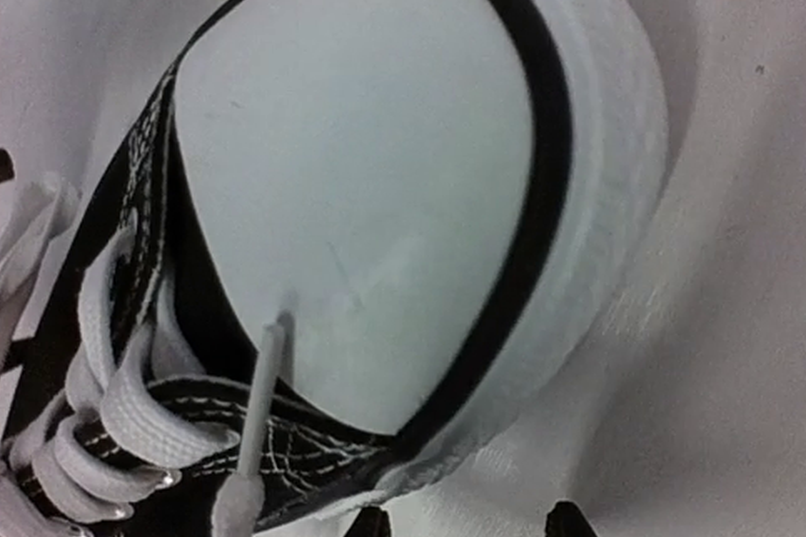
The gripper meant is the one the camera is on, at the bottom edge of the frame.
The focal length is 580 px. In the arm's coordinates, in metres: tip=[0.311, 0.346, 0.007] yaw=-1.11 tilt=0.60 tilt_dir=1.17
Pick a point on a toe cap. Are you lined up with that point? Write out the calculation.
Toe cap: at (449, 154)
Spot straight below the gripper: (500, 502)
Offset right in the image: about 0.007 m (as if seen from straight overhead; perspective puts the point's pixel left of the landing spot)
Offset up in the image: about 0.061 m
Image right, in the arm's axes = (cos(yaw), sin(yaw)) = (cos(-1.11), sin(-1.11)) = (0.445, -0.896)
Image up, in the arm's axes = (-sin(yaw), cos(yaw)) = (0.896, 0.445)
Move = offset right * image right + offset up * image up = 0.007 * (0.445, -0.896) + 0.061 * (0.896, 0.445) = (0.058, 0.021) m
Goal = tip + move = (0.311, 0.346) + (0.058, 0.021) = (0.369, 0.367) m
Distance to move = sqrt(0.058^2 + 0.021^2) = 0.062 m
Lined up (within 0.02 m)? 0.062 >= 0.02, so no
